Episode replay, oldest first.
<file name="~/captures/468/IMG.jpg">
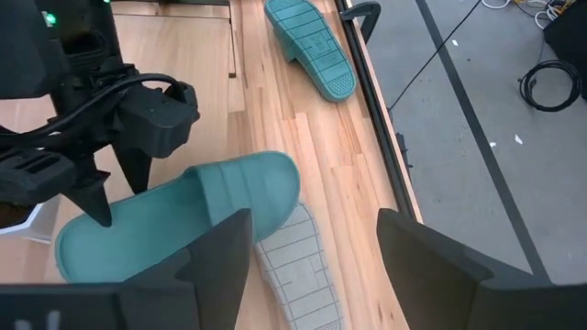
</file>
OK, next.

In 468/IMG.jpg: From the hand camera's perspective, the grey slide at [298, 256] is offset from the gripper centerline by 22.5 cm down.
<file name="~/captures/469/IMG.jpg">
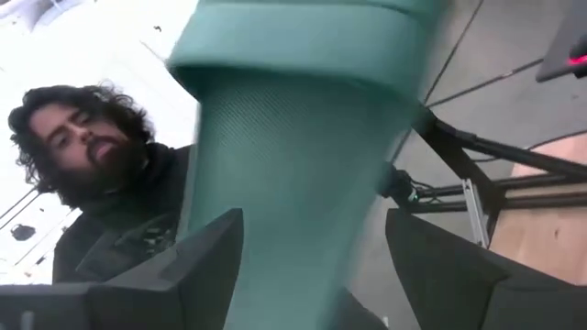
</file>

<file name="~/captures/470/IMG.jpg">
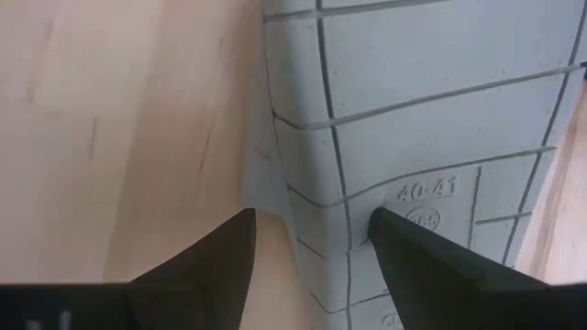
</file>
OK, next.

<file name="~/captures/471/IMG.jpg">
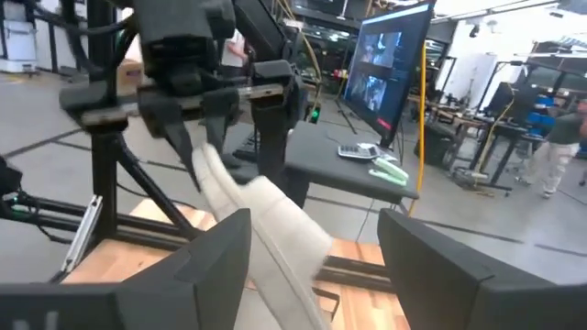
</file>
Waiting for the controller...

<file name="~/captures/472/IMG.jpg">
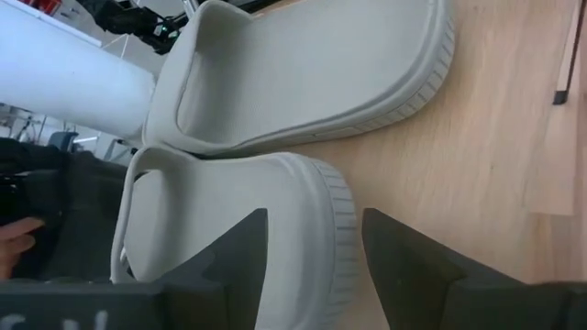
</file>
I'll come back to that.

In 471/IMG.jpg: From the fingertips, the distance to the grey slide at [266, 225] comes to 9.6 cm.
